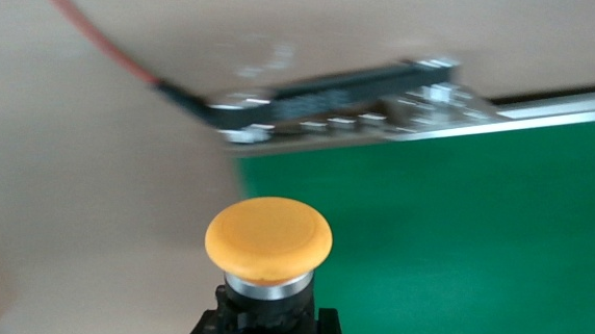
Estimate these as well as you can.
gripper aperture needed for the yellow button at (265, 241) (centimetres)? 3.9
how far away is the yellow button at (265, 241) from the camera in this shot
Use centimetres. 12.3
